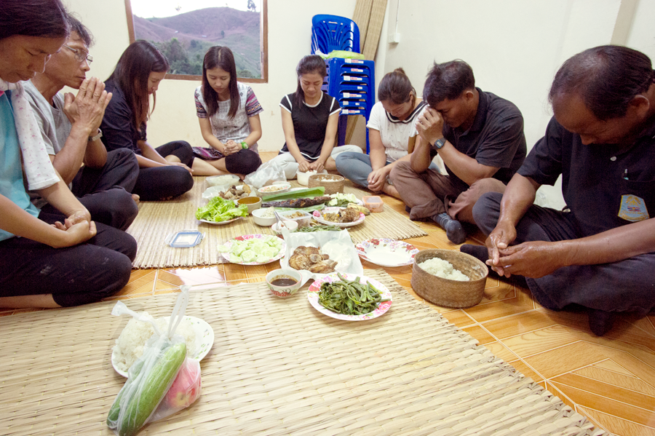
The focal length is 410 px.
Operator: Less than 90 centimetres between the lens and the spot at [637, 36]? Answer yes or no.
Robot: no
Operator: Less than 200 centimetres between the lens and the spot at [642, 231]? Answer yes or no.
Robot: yes
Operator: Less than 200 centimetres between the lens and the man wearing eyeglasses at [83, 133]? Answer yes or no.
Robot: yes
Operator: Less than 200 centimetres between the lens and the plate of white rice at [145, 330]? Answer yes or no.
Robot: yes
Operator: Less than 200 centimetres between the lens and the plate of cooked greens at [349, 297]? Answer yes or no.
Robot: yes
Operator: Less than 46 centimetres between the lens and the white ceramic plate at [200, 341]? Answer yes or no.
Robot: no
